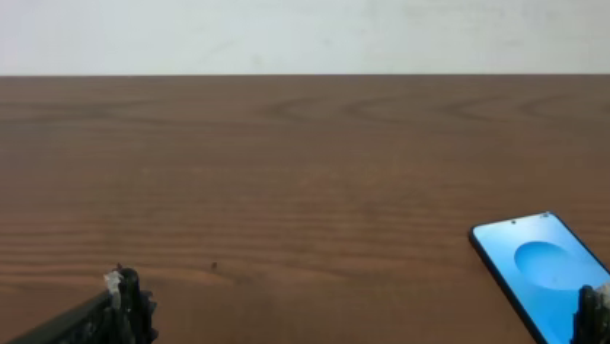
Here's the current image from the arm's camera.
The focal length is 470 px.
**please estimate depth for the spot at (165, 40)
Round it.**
About 60 cm from the camera.

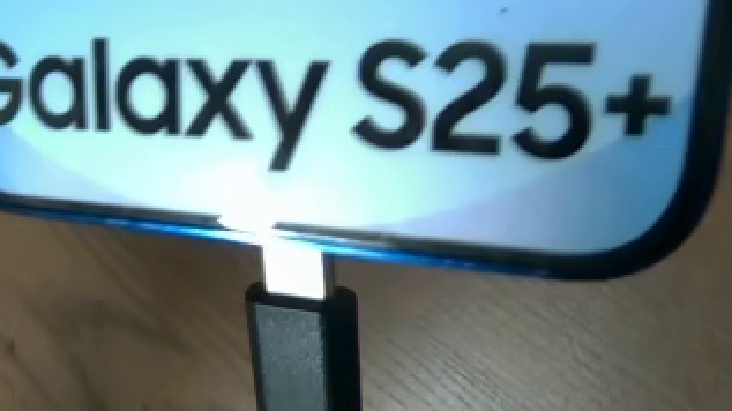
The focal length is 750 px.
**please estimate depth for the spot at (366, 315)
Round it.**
About 30 cm from the camera.

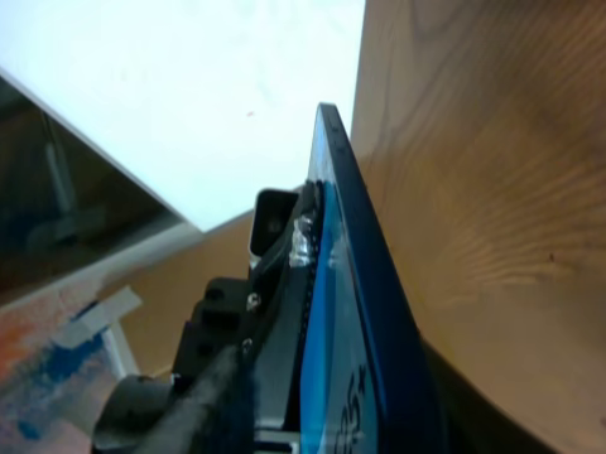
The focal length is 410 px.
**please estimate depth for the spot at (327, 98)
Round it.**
About 61 cm from the camera.

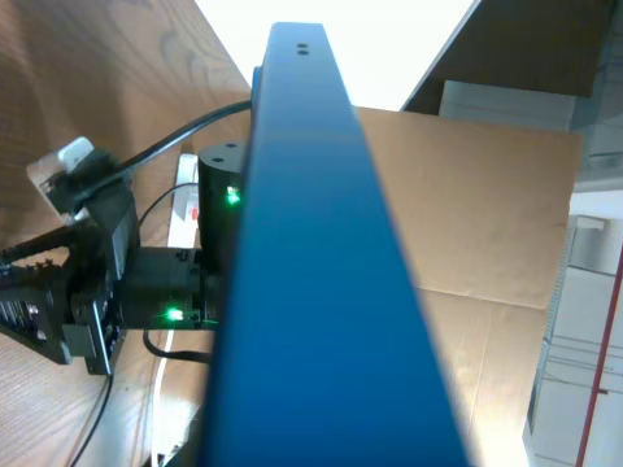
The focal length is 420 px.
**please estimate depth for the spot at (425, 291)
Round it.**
About 101 cm from the camera.

